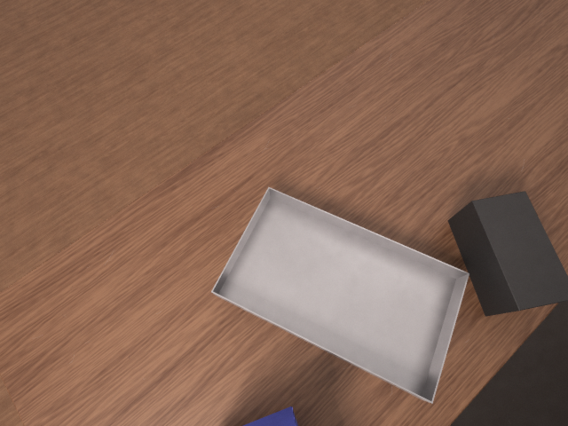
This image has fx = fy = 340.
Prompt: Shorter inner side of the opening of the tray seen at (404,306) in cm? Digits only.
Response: 16.2

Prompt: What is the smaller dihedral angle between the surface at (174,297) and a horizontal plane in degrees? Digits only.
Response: 0

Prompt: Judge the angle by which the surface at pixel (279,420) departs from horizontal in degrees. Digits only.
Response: 76

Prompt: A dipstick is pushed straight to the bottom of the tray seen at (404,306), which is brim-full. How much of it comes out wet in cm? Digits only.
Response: 3.3

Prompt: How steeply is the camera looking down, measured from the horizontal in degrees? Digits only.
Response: 68

